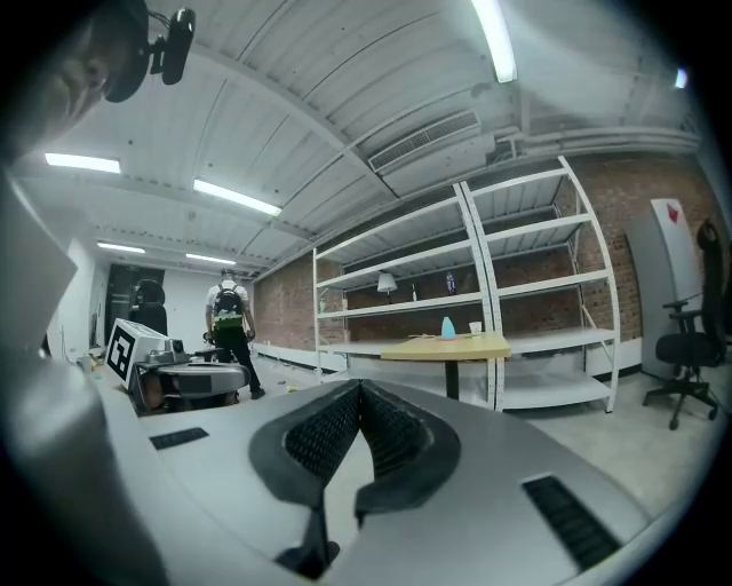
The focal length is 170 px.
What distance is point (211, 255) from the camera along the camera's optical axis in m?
3.421

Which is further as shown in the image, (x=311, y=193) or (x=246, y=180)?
(x=311, y=193)

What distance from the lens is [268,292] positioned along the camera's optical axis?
15.822ft

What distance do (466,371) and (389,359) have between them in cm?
99.4

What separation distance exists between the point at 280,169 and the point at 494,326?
9.372 ft

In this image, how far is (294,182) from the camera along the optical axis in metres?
2.129

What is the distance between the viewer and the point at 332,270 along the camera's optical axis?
3114 millimetres

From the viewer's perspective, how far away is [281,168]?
1844 millimetres

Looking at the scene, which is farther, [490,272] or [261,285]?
[261,285]

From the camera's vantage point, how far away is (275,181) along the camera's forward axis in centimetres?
202.9

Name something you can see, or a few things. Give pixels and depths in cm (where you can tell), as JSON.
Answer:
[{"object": "cup", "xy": [474, 327], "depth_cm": 88.4}, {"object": "container", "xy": [447, 327], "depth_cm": 96.4}, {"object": "person", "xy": [228, 333]}]

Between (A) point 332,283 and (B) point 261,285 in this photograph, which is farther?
(B) point 261,285

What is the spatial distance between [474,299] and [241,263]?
5800 mm

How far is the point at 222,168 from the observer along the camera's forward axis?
5.154ft

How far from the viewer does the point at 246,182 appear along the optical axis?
75.61 inches

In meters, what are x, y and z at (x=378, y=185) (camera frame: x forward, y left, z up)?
(2.118, -0.230, 1.478)

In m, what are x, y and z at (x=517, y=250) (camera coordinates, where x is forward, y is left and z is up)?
(1.356, -1.566, 0.448)

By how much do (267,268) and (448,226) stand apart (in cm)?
507.1
